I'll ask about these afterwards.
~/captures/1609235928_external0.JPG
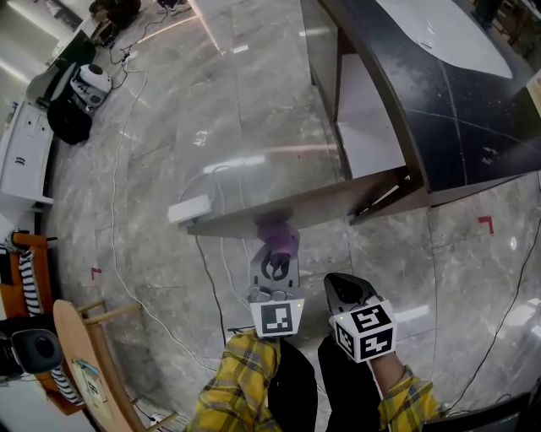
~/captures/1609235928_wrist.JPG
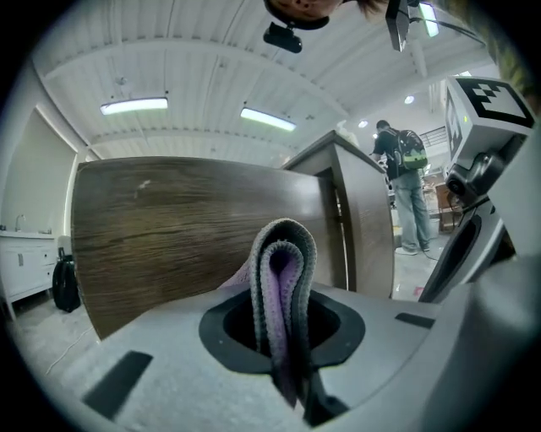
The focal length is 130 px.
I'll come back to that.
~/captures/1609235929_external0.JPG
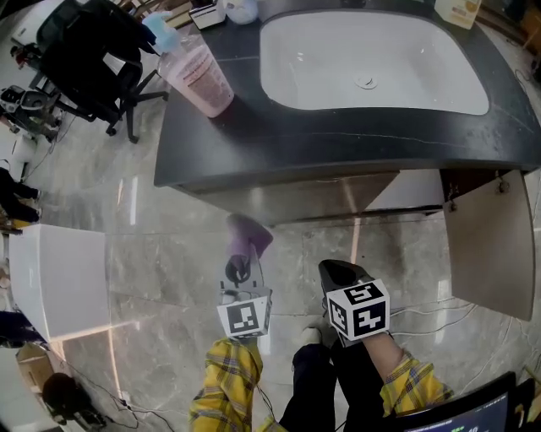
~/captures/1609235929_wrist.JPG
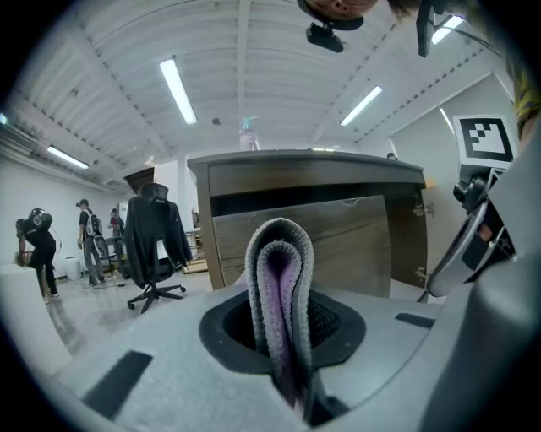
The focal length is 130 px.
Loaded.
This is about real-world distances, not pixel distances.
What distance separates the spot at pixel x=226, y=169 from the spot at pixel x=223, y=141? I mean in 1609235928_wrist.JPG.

about 374 centimeters

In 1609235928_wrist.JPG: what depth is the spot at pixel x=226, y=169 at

about 12 centimeters

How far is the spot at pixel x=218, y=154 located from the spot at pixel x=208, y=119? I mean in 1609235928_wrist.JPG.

about 145 centimeters

